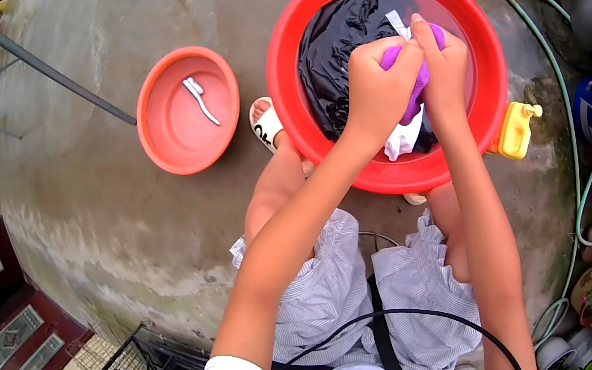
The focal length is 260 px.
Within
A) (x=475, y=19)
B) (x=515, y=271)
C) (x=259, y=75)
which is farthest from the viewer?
(x=259, y=75)

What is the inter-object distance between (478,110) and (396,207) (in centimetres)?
38.2

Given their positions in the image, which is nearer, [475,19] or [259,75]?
[475,19]

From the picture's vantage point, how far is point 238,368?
208 mm

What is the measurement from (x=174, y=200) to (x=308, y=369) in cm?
77.0

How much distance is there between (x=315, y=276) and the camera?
363mm

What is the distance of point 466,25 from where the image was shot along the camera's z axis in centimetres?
48.4

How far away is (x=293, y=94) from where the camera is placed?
629 mm

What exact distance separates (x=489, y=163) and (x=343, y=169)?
735mm

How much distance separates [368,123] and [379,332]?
0.397 m

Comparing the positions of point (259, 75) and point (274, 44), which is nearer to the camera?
point (274, 44)

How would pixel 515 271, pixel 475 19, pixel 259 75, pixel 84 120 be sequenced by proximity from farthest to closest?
pixel 84 120 → pixel 259 75 → pixel 475 19 → pixel 515 271

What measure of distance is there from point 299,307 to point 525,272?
97.1cm

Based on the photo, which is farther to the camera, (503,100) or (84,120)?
(84,120)

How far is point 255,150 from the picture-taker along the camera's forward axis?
828mm

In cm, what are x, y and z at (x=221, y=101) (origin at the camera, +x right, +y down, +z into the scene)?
(-23.6, -25.7, 76.8)

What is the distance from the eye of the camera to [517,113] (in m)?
0.468

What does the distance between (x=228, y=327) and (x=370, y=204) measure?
23.85 inches

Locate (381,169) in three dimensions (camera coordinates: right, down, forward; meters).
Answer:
(0.238, -0.043, 0.708)

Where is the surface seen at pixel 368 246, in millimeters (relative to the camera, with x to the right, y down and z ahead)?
(231, 198, 808)

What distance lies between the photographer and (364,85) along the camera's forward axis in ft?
0.647

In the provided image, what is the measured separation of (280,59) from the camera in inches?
22.49

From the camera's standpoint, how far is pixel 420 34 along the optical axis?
184 mm
